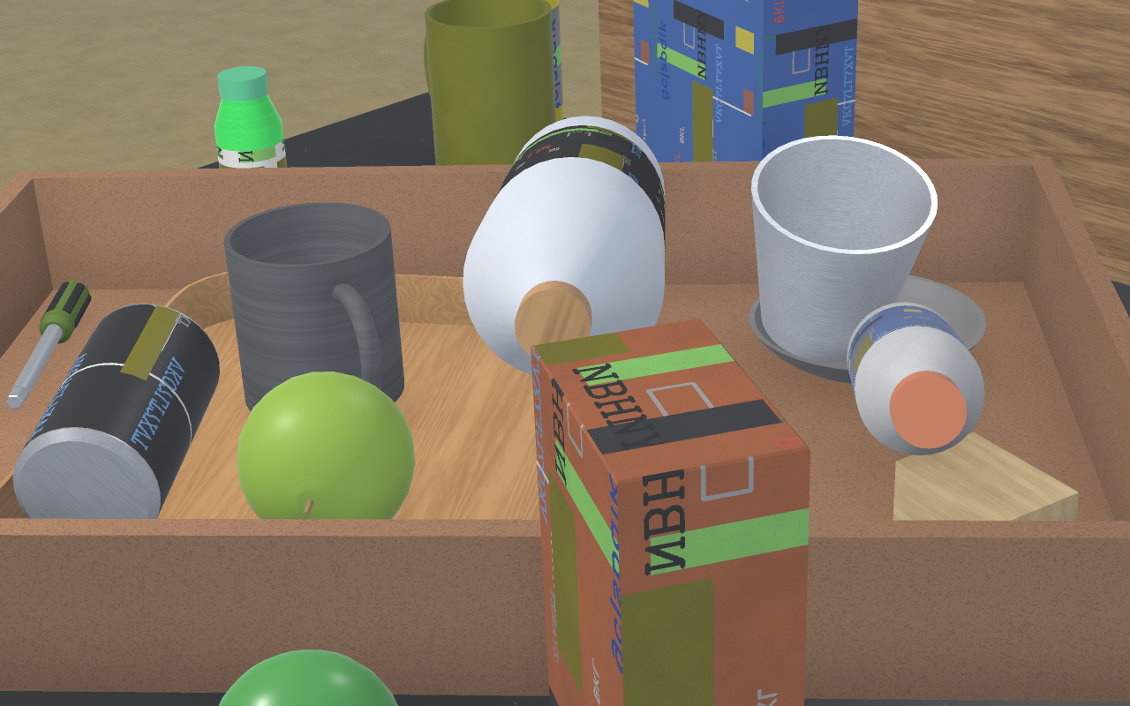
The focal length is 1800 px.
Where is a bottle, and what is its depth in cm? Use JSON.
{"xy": [914, 379], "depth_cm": 72.7}
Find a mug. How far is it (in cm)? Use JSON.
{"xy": [488, 78], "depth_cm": 117.1}
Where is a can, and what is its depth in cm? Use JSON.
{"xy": [120, 419], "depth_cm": 79.7}
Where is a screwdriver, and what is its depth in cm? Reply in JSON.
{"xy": [52, 334], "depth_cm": 100.0}
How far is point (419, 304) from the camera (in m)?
1.014
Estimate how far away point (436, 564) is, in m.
0.694
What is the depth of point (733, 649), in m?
0.565
